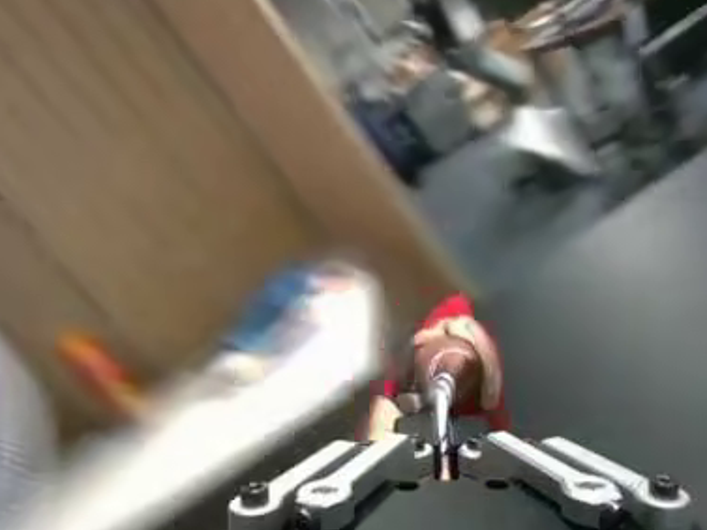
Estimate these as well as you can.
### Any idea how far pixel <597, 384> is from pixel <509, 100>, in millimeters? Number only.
3747

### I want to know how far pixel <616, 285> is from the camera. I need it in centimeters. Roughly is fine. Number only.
50

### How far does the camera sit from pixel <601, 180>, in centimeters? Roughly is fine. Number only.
297

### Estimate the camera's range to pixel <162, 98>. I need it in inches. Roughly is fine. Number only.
54

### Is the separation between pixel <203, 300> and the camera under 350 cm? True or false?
True.

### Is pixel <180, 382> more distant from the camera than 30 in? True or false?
True.

